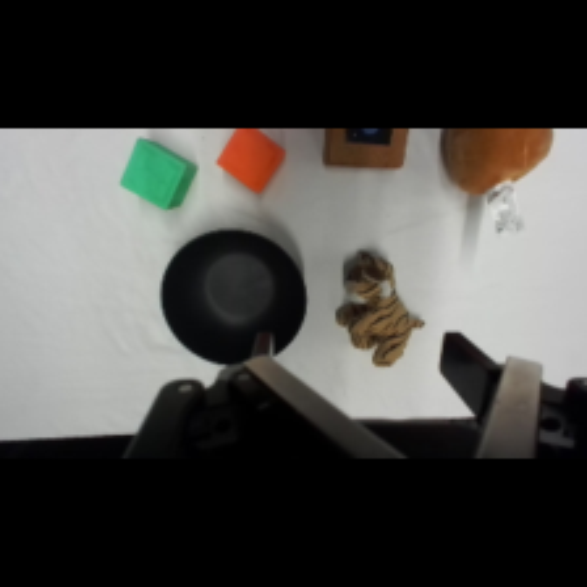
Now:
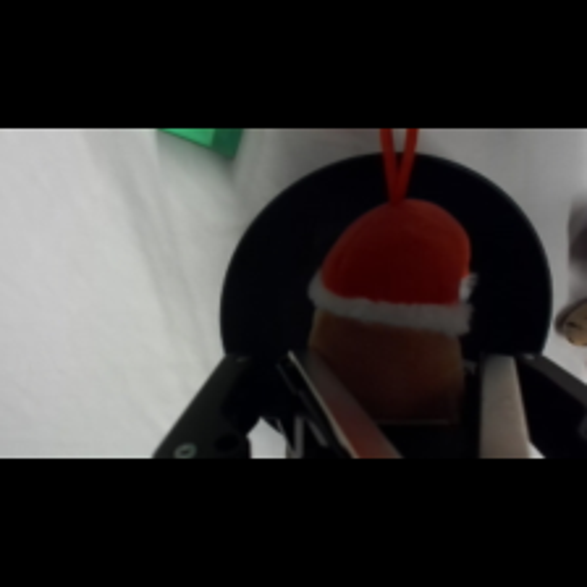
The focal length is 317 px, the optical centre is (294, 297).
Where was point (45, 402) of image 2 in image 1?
[49, 321]
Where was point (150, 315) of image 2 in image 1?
[123, 280]
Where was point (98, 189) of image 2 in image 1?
[102, 208]
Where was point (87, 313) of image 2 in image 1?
[85, 273]
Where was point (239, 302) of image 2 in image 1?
[172, 281]
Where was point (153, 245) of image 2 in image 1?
[130, 242]
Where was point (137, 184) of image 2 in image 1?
[125, 209]
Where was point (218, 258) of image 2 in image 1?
[166, 255]
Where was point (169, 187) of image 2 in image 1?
[143, 214]
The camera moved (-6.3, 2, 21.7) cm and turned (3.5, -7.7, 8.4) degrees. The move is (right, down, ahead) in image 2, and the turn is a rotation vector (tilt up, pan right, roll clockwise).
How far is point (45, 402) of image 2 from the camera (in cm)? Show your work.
Match in image 1: (49, 321)
Lens distortion: small
Corrected for the turn = (49, 321) rotated by (-3.5, 7.7, -8.4) degrees = (116, 368)
Parallax in x = 116 - 45 = 71 px
Pixels from centre = 116 - 294 = -178 px
Depth = (focal length * move right - pixels from centre * move ahead) / parallax = (317 * (-6.3) - (-178) * 21.7) / 71 = (-1997.1 - (-3862.6)) / 71 = 1865.5 / 71 = 26.3 cm
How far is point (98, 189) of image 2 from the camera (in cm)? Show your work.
Match in image 1: (102, 208)
Lens distortion: small
Corrected for the turn = (102, 208) rotated by (-3.5, 7.7, -8.4) degrees = (149, 257)
Parallax in y = 257 - 189 = 68 px
Pixels from centre = 257 - 297 = -40 px
Depth = (focal length * move down - pixels from centre * move ahead) / parallax = (317 * 2 - (-40) * 21.7) / 68 = (634 - (-868)) / 68 = 1502 / 68 = 22.1 cm
